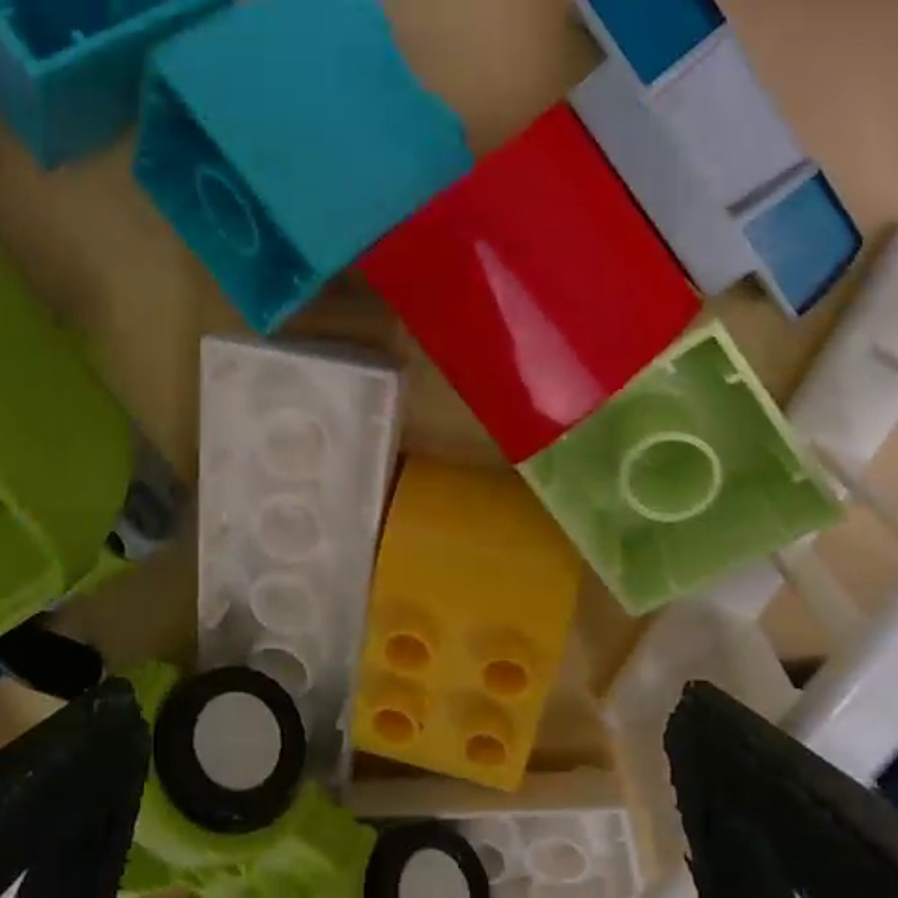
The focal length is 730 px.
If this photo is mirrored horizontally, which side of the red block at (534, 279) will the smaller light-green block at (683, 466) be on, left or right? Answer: left
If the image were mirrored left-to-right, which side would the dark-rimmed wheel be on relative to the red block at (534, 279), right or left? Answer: right
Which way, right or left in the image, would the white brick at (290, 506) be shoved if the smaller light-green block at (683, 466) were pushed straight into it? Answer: left
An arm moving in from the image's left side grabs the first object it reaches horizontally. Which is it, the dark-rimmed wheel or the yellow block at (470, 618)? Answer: the dark-rimmed wheel
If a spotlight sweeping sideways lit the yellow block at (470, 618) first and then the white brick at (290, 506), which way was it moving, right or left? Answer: left
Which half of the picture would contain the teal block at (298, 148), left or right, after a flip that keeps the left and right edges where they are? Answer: left
